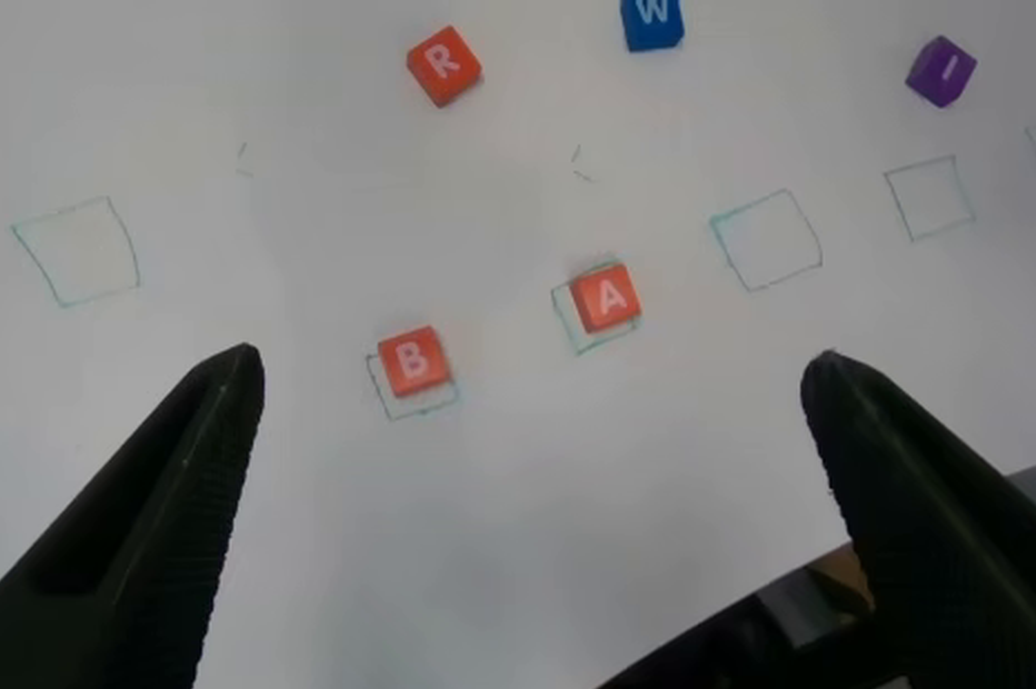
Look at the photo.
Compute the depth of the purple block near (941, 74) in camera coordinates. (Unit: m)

Around 0.436 m

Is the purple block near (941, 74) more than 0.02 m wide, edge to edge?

Yes

